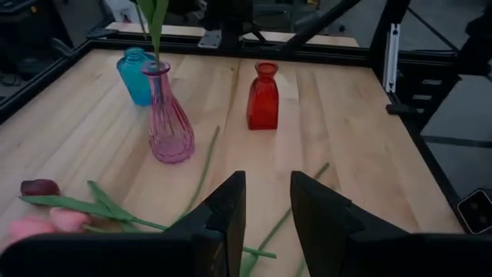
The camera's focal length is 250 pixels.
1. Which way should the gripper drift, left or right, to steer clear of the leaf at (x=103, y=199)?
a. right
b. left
a
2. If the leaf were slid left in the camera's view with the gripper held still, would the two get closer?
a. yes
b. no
b
